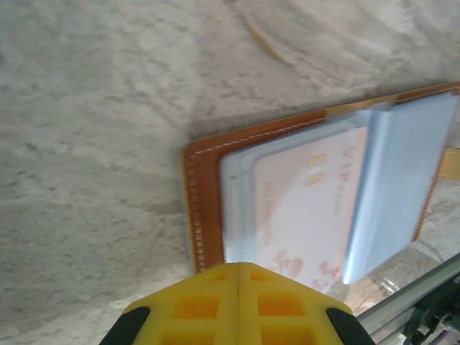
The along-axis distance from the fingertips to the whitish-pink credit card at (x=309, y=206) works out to 2 centimetres.
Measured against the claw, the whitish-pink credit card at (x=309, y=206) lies right.
